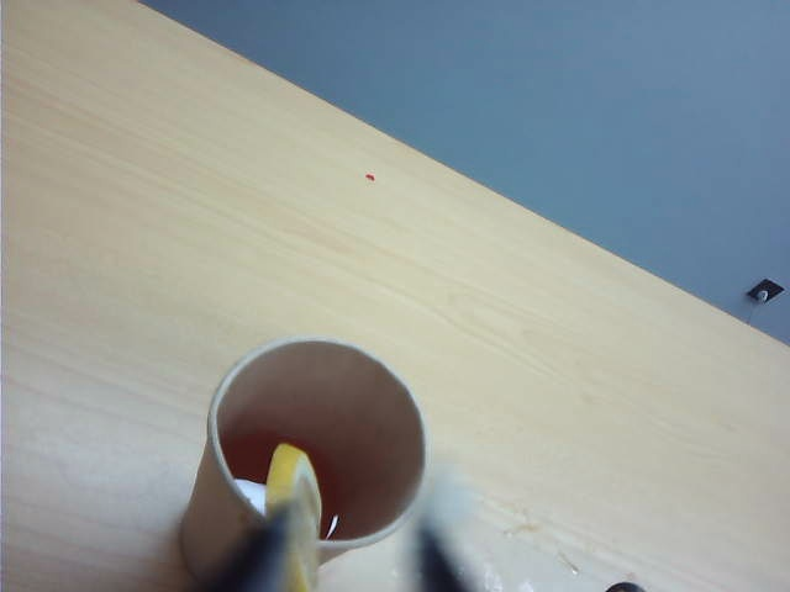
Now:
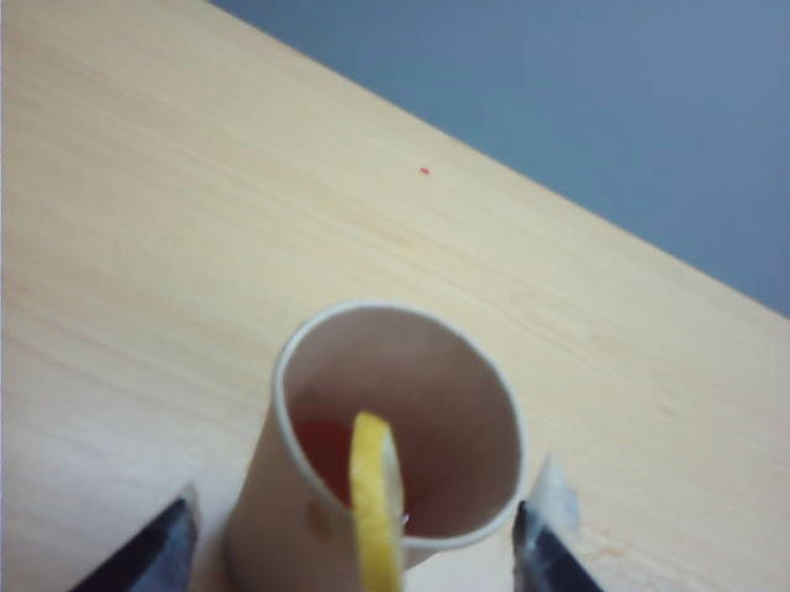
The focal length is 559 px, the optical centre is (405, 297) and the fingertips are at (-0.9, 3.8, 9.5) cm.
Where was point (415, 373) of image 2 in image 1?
[341, 392]
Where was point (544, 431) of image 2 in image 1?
[472, 421]
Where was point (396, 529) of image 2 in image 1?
[310, 543]
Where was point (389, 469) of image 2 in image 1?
[302, 492]
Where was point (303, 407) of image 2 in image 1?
[244, 424]
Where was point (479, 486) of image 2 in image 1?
[390, 489]
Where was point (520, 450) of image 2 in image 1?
[423, 460]
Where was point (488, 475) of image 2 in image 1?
[398, 479]
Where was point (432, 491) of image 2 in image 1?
[357, 489]
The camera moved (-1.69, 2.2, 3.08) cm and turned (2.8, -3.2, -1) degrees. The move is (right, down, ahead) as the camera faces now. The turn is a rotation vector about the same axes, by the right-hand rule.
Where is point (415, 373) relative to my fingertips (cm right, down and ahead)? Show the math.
In image 1: (341, 392)
Lens distortion: small
Corrected for the turn = (341, 392) rotated by (-2.8, 3.2, 1) degrees = (370, 419)
Parallax in y = 419 − 373 = 46 px
Pixels from centre = 419 − 297 = 122 px
Depth = (focal length × move down − pixels from centre × move ahead) ÷ parallax = (559 × 2.2 − 122 × 3.08) ÷ 46 = (1229.8 − 375.76) ÷ 46 = 854.04 ÷ 46 = 18.6 cm
Right of the camera = (x − centre x) × depth ÷ focal length = (415 − 405) × 18.6 ÷ 559 = 0.3 cm
Down from the camera = (y − centre y) × depth ÷ focal length = (373 − 297) × 18.6 ÷ 559 = 2.5 cm
From the fingertips = (right, down, depth) − fingertips = (0.3, 2.5, 18.6) − (-0.9, 3.8, 9.5) = (1.2, -1.3, 9.1) cm
Between the fingers? no
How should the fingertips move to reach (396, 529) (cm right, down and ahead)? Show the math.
In image 1: (310, 543)
Lens distortion: small
Corrected for the turn = (310, 543) rotated by (-2.8, 3.2, 1) degrees = (335, 573)
Parallax in x = 335 − 396 = -61 px
Pixels from centre = 335 − 405 = -70 px
Depth = (focal length × move right − pixels from centre × move ahead) ÷ parallax = (559 × (-1.69) − (-70) × 3.08) ÷ (-61) = (-944.71 − (-215.6)) ÷ (-61) = -729.11 ÷ (-61) = 12.0 cm
Right of the camera = (x − centre x) × depth ÷ focal length = (396 − 405) × 12.0 ÷ 559 = -0.2 cm
Down from the camera = (y − centre y) × depth ÷ focal length = (529 − 297) × 12.0 ÷ 559 = 5.0 cm
From the fingertips = (right, down, depth) − fingertips = (-0.2, 5.0, 12.0) − (-0.9, 3.8, 9.5) = (0.7, 1.2, 2.5) cm
Between the fingers? no
